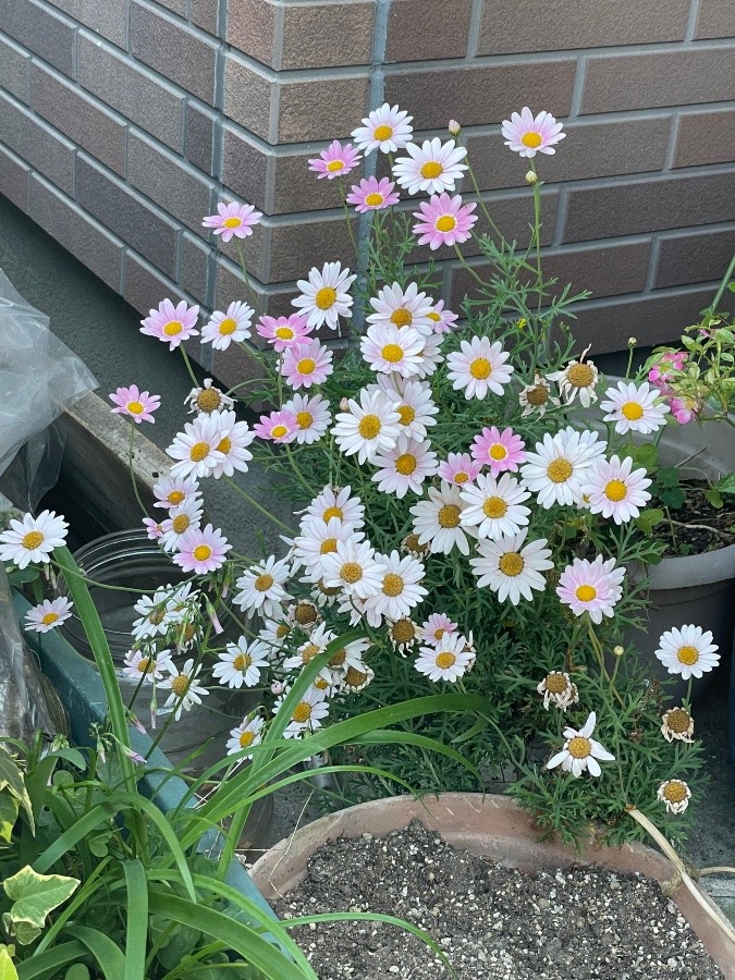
What's the physical length of the brown brick at (576, 152)?
[1] 21 cm [2] 11 cm
1

How wide does the hand have to open to take the small pink blossom at (443, 221)?
[1] 1 cm [2] 10 cm [3] 5 cm [4] 3 cm
3

Jaw opening for the white daisy flower at (561, 466)?
[1] 4 cm [2] 6 cm
2

Is the pink daisy flower at (591, 587)'s width under 8 cm?
[1] No [2] Yes
2

Is it the pink daisy flower at (591, 587) or the brown brick at (576, 152) that's closer to the camera?
[1] the brown brick [2] the pink daisy flower
2

Give me the depth of the small pink blossom at (443, 221).
[1] 140 cm [2] 265 cm
1

Depth estimate for the white daisy flower at (561, 466), please.
[1] 204 cm [2] 133 cm
2

